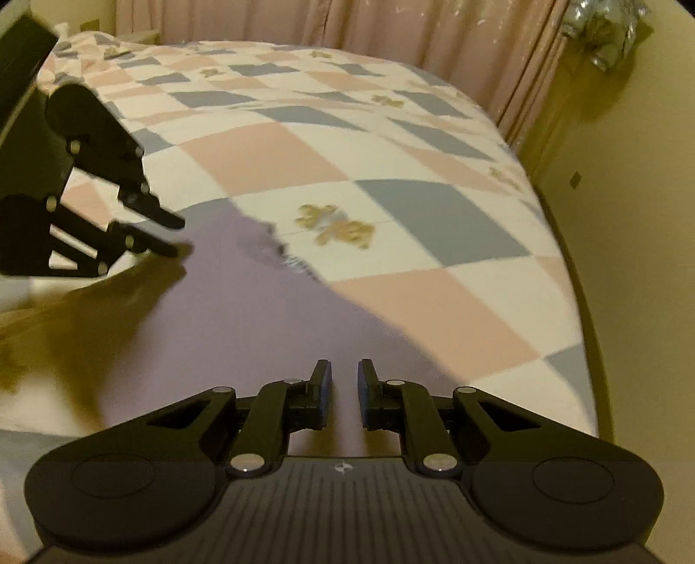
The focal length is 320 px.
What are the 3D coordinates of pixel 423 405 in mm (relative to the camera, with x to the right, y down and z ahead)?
(21, 29, 81)

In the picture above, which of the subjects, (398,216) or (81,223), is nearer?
(81,223)

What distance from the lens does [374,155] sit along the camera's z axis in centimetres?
39.6

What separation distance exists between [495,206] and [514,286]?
138mm

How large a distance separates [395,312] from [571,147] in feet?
6.29

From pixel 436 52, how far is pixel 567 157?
3.187ft

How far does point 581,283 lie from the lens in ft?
4.22

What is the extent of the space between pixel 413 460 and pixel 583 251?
1.74m

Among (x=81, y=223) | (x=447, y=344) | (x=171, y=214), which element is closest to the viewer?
(x=81, y=223)

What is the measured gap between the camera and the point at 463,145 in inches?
22.15

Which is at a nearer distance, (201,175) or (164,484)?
(164,484)

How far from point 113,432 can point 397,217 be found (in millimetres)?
340

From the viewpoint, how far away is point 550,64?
1066 mm

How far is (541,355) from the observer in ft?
0.96

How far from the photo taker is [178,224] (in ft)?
0.73

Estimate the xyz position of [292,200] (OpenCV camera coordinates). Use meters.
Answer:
(-0.059, -0.105, 0.342)

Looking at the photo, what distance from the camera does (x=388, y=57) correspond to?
130.0 cm

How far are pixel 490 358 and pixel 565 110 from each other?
184.1 cm

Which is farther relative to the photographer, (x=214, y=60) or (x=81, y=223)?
(x=214, y=60)

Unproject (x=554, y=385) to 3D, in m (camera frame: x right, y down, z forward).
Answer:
(0.215, 0.093, 0.274)

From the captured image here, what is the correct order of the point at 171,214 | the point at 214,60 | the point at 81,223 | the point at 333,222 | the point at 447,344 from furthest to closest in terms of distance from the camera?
the point at 214,60 > the point at 333,222 > the point at 447,344 > the point at 171,214 > the point at 81,223

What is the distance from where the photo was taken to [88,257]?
0.15 meters

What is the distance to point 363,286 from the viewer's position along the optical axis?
30.7 cm
